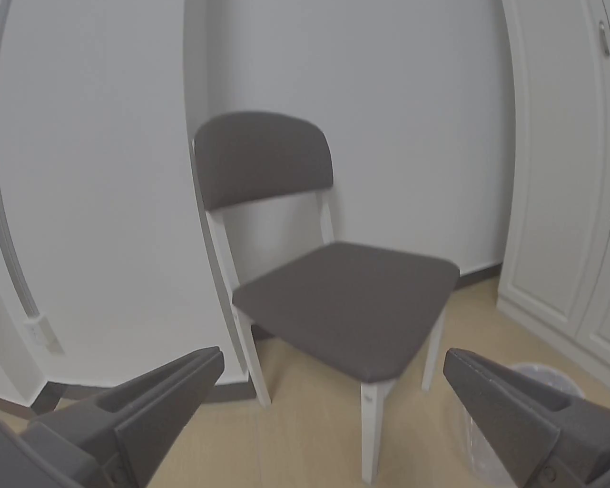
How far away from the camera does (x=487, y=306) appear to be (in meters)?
0.937

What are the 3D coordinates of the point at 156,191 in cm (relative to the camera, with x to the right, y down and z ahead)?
(-32.4, -10.9, 48.9)

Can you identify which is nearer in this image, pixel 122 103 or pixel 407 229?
pixel 122 103

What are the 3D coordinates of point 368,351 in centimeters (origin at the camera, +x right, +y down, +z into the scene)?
(8.2, 14.3, 30.4)

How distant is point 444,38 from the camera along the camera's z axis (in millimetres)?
697

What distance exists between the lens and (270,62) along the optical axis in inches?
26.32

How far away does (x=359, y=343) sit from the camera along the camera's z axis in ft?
1.052

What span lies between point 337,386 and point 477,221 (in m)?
0.946

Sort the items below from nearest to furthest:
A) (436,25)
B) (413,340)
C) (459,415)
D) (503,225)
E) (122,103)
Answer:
1. (413,340)
2. (122,103)
3. (459,415)
4. (436,25)
5. (503,225)

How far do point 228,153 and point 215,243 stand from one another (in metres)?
0.185

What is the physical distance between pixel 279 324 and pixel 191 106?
50.3 cm

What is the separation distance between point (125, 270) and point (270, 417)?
0.560 metres

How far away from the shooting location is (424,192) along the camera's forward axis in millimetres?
895

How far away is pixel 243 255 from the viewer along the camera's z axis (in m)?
0.848

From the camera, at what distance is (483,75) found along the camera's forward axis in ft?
2.509

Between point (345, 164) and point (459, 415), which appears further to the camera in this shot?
point (345, 164)

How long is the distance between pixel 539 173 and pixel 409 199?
1.636ft

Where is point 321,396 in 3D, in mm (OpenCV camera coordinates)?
(42, 473, 695)

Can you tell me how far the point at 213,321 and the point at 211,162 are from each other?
38.8cm

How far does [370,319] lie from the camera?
36.7 centimetres

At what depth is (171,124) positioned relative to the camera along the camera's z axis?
450 mm

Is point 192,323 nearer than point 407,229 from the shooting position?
Yes

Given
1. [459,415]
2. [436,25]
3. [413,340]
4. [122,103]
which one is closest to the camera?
[413,340]
